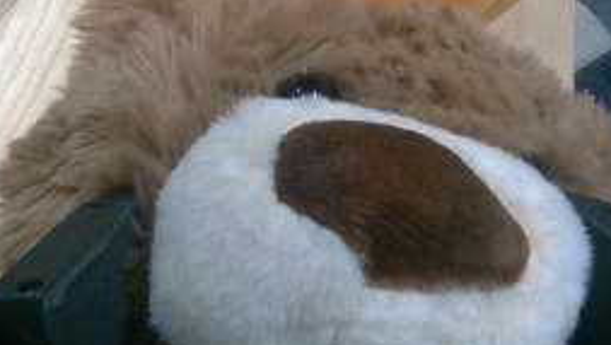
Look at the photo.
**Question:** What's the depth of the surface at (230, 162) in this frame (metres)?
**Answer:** 0.080

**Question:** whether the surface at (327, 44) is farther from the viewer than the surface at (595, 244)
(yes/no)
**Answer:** yes

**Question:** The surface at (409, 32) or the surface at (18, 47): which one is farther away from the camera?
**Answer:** surface at (18, 47)

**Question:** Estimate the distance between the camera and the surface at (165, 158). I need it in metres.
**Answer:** 0.092

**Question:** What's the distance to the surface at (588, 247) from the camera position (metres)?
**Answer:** 0.080

